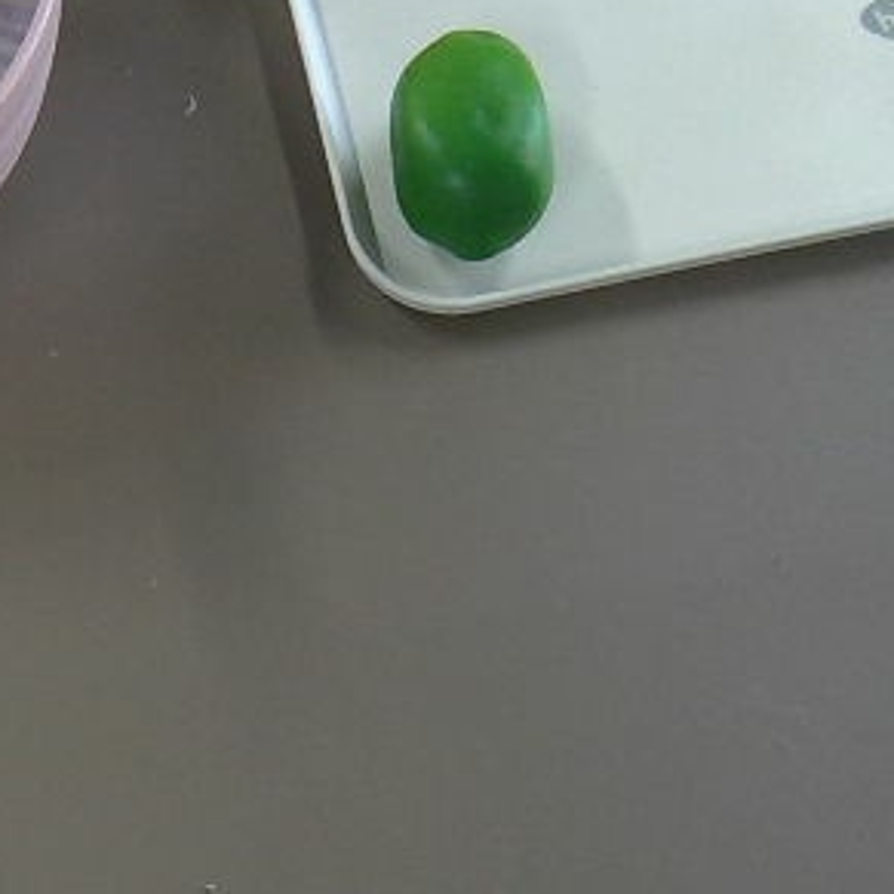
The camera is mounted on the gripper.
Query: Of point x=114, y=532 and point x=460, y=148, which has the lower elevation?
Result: Point x=114, y=532.
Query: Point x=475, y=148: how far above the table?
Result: 4.4cm.
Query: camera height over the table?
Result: 41.6cm.
